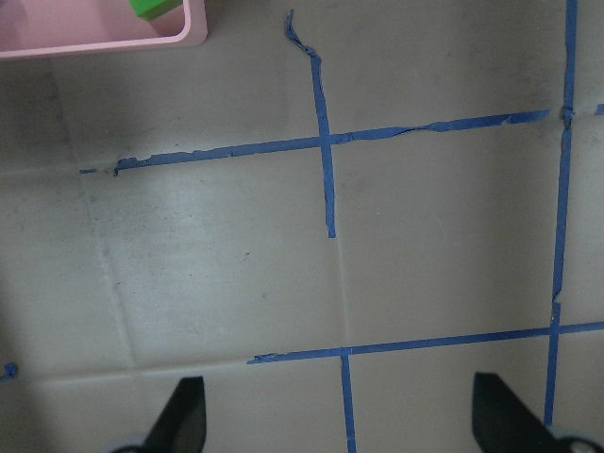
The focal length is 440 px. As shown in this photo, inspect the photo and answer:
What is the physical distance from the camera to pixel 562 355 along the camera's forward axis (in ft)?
1.66

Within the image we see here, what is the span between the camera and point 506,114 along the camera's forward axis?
42.9 cm

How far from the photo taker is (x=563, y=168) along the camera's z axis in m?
0.44

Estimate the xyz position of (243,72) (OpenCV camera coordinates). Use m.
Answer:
(-0.061, -0.145, 0.418)

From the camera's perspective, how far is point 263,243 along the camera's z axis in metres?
0.47

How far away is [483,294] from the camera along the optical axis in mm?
484

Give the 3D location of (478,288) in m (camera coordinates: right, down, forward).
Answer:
(0.188, 0.072, 0.482)

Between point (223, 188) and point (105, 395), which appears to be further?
point (105, 395)

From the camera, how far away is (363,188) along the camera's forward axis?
1.478ft

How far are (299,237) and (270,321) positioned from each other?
0.11 m

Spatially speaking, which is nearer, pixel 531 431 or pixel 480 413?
pixel 531 431

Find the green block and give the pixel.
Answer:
[154,8]

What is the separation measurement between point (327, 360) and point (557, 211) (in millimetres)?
299

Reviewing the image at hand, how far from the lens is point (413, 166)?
44.4cm

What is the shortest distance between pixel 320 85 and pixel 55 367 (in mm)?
443

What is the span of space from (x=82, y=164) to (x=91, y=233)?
0.07 m

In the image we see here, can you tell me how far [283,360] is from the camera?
50.8 centimetres

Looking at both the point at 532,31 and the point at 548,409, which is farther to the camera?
the point at 548,409
